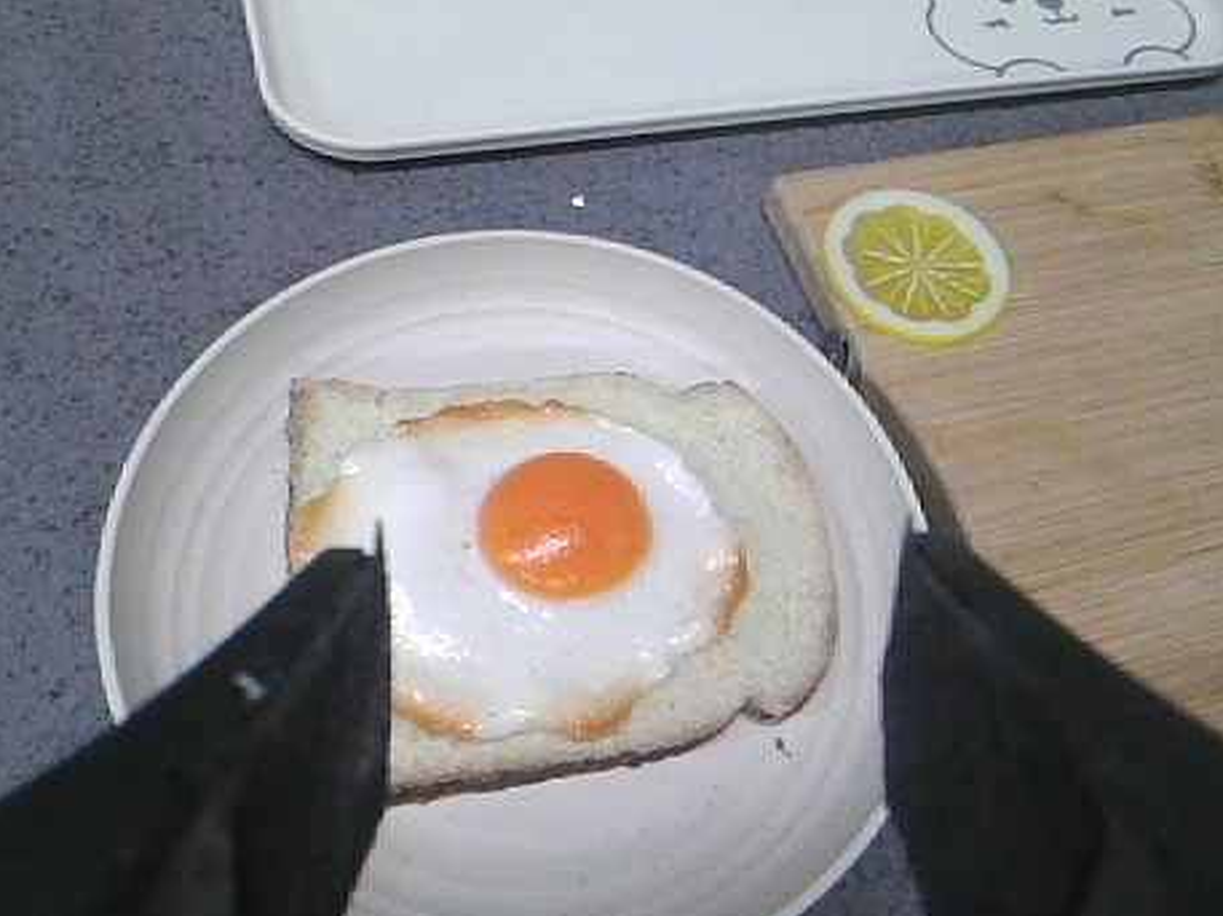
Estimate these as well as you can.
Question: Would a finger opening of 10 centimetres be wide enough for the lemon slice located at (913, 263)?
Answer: yep

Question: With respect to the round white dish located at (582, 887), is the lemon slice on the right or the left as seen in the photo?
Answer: right

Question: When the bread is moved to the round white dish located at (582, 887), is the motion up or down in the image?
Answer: down

